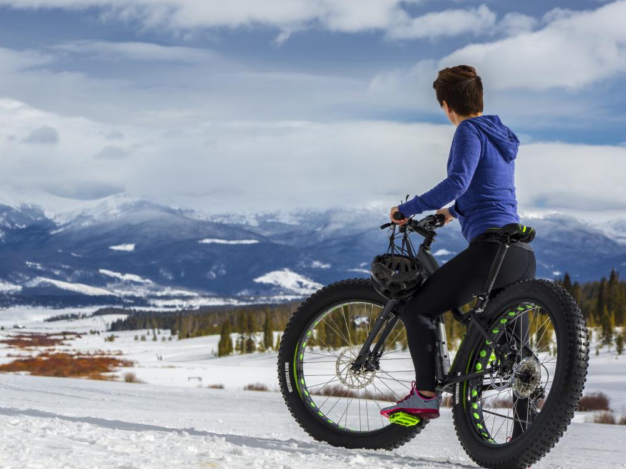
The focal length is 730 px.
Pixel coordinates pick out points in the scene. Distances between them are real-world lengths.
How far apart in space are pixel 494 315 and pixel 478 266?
14.7 inches

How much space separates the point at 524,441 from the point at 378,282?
1643 millimetres

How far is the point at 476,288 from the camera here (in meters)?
5.47

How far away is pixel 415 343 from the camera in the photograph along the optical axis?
5.73 metres

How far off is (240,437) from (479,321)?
249 cm

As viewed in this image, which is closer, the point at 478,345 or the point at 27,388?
the point at 478,345

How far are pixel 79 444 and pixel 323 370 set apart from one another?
2489 millimetres

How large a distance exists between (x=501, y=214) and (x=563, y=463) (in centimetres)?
286

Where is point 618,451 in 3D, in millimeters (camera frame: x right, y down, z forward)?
(3485, 2483, 8521)

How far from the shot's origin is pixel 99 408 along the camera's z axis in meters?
12.3

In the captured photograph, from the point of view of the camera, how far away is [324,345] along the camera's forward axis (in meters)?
6.65

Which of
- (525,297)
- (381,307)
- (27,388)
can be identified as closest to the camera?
(525,297)

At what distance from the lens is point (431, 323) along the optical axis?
5688 millimetres

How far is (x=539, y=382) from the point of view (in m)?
5.22

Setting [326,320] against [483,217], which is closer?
[483,217]

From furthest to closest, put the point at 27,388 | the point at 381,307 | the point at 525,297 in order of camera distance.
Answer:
the point at 27,388, the point at 381,307, the point at 525,297

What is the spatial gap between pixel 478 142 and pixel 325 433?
9.27ft

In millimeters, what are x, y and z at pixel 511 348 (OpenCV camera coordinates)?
(1431, 820, 5343)

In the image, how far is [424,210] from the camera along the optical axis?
18.5 feet

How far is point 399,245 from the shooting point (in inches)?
243

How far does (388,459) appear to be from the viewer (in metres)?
5.37

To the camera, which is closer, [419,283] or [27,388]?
[419,283]

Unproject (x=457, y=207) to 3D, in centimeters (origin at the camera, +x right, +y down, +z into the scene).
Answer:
(113, -22, 579)
